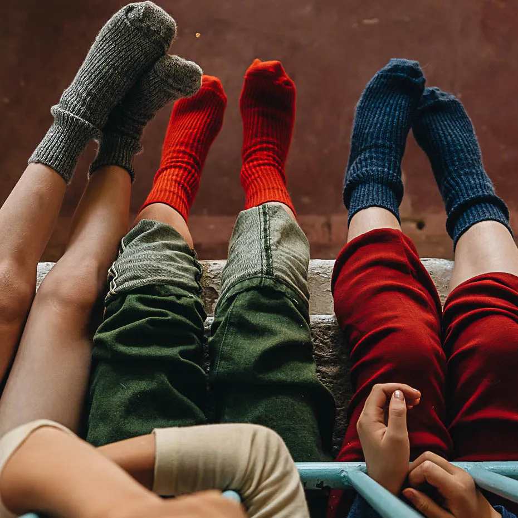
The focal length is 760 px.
Camera-to-blue sock at (381, 137) range?
approximately 41.8 in

The gray wool sock at (144, 109) vs the point at (267, 92), which is nearer the lens?
the gray wool sock at (144, 109)

Find the real distance, not the image one, between the red sock at (266, 132) and the gray wool sock at (144, 109).
approximately 8.3 in

